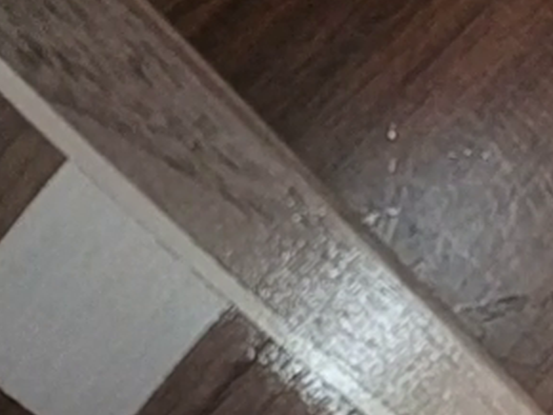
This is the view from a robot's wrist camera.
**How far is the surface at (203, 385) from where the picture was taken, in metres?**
Close to 0.090 metres.

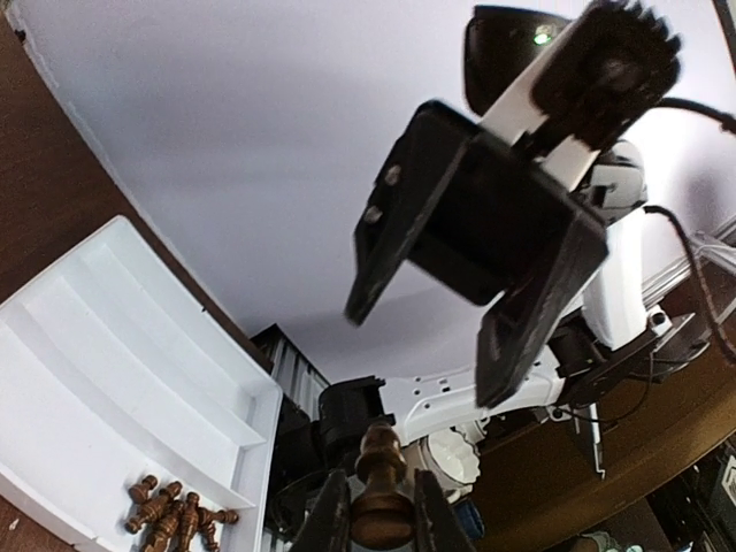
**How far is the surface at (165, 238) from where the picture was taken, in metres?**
Close to 0.496 metres.

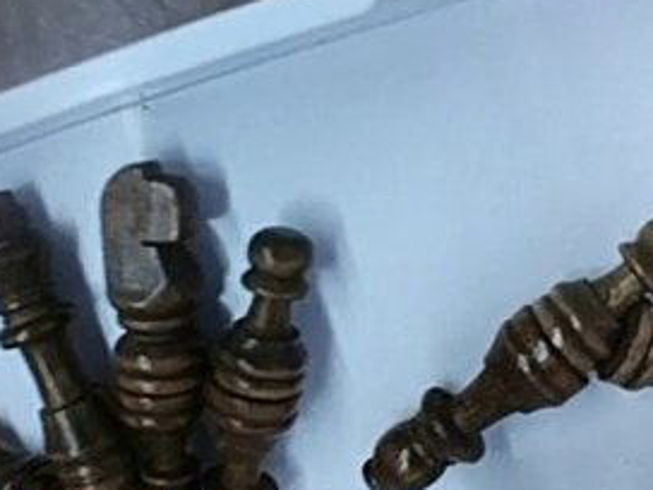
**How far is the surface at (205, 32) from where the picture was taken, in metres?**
Close to 0.098 metres.

